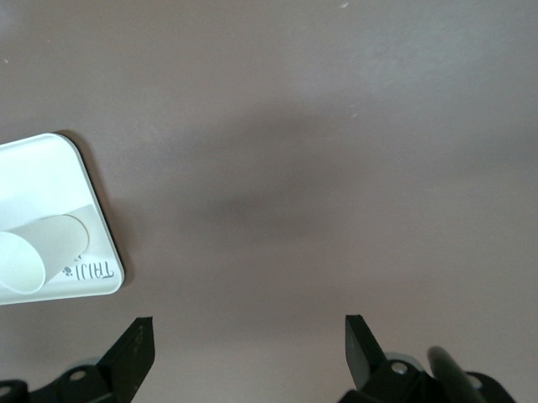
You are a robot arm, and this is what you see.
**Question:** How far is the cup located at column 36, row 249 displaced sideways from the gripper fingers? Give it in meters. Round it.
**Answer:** left: 0.24 m

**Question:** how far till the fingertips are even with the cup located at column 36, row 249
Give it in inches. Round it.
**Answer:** 7 in

